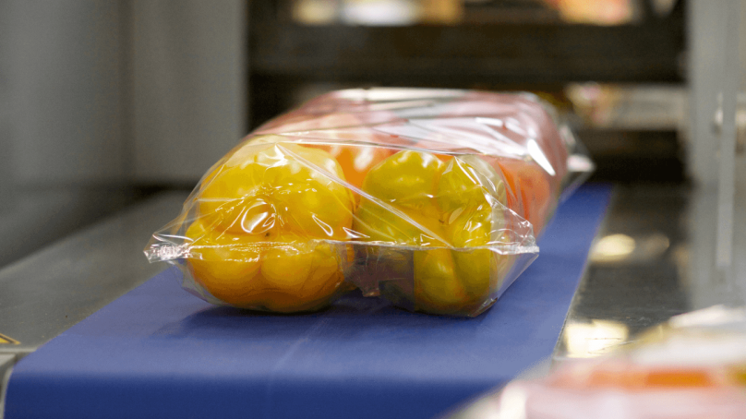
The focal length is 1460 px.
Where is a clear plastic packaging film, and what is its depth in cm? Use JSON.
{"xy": [379, 202], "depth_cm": 70.4}
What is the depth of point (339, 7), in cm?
133.7
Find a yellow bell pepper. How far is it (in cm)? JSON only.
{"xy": [271, 229], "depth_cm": 69.1}
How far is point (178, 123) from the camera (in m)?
1.136
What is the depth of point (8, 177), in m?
0.883
